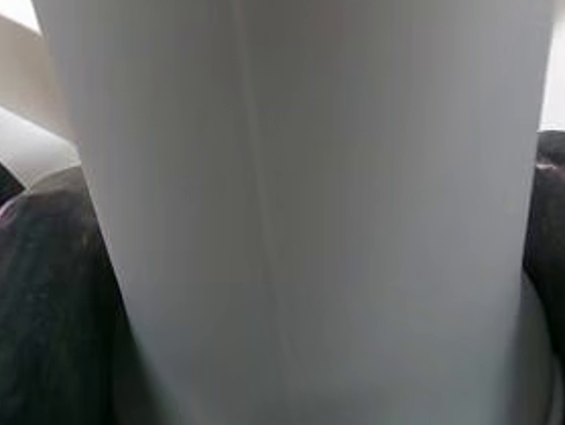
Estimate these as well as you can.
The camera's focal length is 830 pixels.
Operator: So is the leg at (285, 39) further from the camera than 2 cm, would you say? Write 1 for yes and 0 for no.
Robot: 1
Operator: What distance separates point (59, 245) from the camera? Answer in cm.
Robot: Approximately 6.7 cm.
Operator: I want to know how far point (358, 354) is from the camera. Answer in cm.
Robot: Approximately 6.4 cm.
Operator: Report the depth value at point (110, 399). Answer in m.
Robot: Approximately 0.074 m.
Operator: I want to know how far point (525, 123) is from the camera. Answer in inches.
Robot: Approximately 2.5 in.
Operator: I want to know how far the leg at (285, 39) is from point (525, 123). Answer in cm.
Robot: Approximately 2.2 cm.
